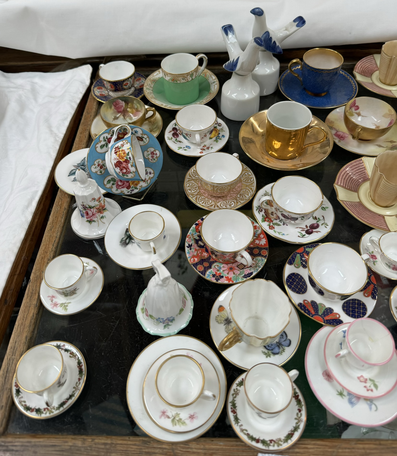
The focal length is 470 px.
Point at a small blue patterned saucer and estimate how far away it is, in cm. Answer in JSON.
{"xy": [324, 101], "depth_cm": 54.5}
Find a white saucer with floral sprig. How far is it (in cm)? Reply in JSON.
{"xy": [293, 229], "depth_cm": 44.3}
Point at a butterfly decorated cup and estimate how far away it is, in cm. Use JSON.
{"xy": [257, 314], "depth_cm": 39.8}
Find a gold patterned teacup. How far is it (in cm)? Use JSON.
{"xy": [289, 130], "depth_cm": 45.8}
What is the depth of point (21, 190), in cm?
54.0
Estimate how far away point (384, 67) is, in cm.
54.6
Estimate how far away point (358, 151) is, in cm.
49.9
